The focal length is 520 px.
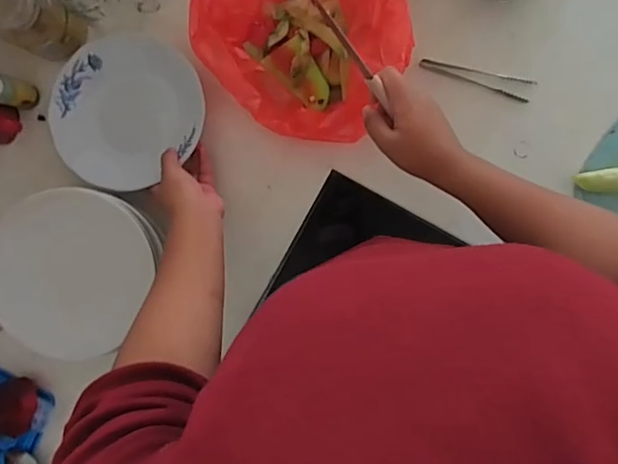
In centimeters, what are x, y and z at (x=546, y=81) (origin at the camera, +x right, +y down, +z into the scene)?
(34.2, -21.7, 72.5)

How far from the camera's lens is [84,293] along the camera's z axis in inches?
24.77

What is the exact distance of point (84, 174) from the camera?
0.677m

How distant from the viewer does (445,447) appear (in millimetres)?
218

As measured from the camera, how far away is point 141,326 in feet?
1.615

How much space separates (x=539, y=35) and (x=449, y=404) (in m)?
0.641

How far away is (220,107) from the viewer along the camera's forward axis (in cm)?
67.4

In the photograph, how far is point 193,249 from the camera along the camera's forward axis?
0.552 m

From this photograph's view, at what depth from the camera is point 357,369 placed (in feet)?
0.828

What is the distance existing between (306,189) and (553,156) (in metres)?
0.373

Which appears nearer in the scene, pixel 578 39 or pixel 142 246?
pixel 142 246

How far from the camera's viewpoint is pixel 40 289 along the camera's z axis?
0.631m

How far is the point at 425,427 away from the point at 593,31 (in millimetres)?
699

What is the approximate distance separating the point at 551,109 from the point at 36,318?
0.740 metres

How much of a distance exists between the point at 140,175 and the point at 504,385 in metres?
0.575

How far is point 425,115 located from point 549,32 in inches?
13.14

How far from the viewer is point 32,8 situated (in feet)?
1.975

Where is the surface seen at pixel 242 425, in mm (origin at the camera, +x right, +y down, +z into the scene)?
(-30, 87, 238)

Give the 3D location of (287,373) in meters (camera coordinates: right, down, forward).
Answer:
(-0.010, 0.068, 0.255)

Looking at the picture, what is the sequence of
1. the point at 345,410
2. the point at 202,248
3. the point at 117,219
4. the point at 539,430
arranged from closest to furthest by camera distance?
the point at 539,430, the point at 345,410, the point at 202,248, the point at 117,219

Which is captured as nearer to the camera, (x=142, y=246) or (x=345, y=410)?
(x=345, y=410)

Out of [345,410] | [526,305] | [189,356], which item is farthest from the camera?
[189,356]

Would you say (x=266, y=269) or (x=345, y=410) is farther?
(x=266, y=269)
